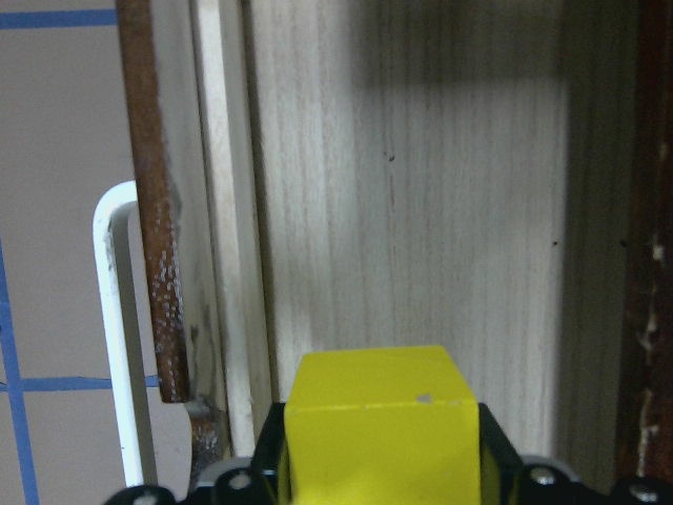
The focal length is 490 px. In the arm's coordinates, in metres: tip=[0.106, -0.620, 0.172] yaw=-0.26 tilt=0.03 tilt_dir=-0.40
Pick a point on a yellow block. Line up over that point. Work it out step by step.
Yellow block: at (382, 421)
Going straight down, the gripper lands at: (377, 429)
Error right in the image ~ -0.001 m
Error up in the image ~ 0.017 m
Image right, in the arm's axes = (cos(yaw), sin(yaw)) = (cos(-0.26), sin(-0.26)) = (0.966, -0.257)
Image up, in the arm's axes = (-sin(yaw), cos(yaw)) = (0.257, 0.966)
Move = error right * image right + error up * image up = -0.001 * (0.966, -0.257) + 0.017 * (0.257, 0.966) = (0.003, 0.017) m
Target = tip + move = (0.106, -0.620) + (0.003, 0.017) = (0.109, -0.603) m
Length of the move = sqrt(0.003**2 + 0.017**2) = 0.017 m
Lined up before the move (within 0.02 m)? 0.017 < 0.02, so yes
